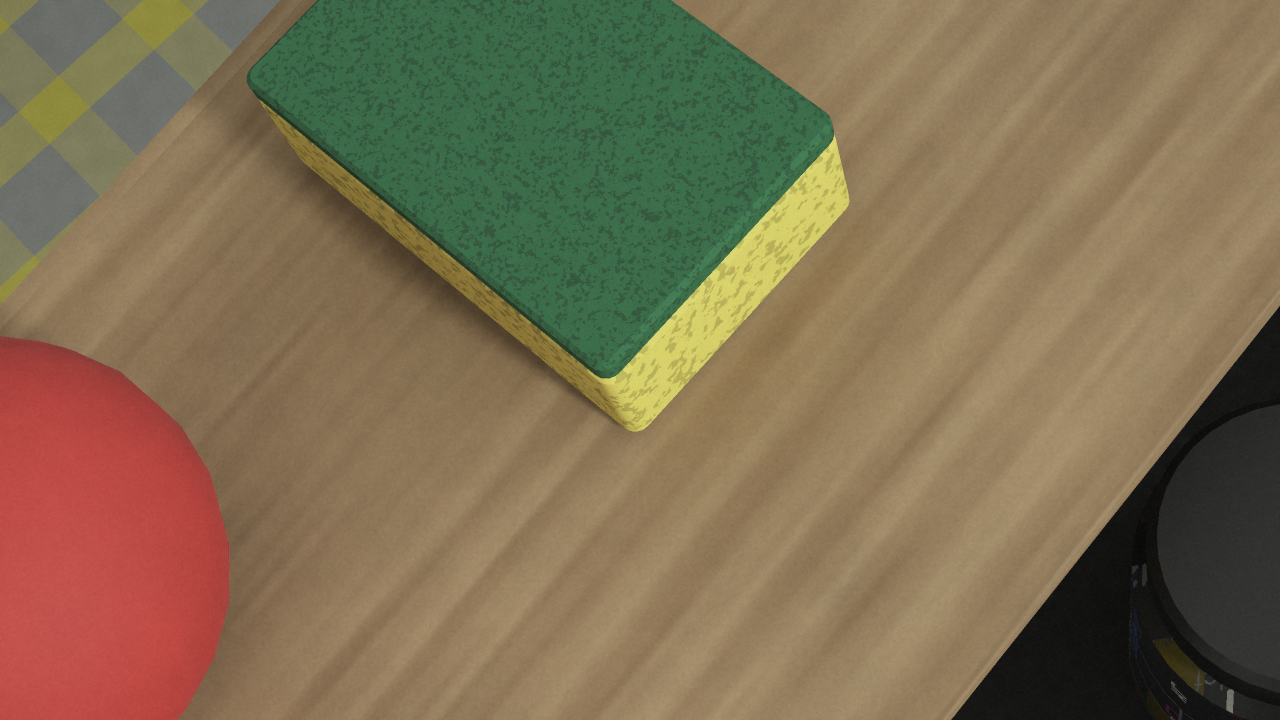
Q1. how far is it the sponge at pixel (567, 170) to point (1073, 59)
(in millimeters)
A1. 103 millimetres.

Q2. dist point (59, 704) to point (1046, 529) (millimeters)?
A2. 172 millimetres.

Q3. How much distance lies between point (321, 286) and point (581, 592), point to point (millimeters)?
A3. 84 millimetres.

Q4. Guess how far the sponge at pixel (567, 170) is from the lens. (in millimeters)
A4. 422 millimetres.

